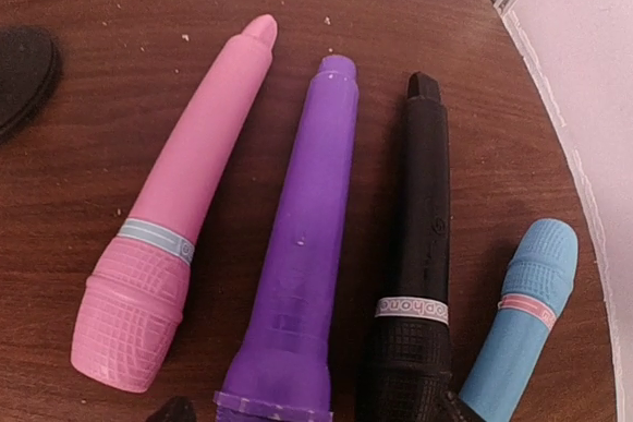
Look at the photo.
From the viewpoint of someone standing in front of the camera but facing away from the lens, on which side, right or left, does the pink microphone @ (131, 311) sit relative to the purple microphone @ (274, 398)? left
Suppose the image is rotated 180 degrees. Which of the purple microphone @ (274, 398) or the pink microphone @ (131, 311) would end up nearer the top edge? the purple microphone
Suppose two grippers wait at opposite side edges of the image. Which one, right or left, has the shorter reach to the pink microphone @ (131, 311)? left
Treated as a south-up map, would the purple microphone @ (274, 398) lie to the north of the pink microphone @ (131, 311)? yes
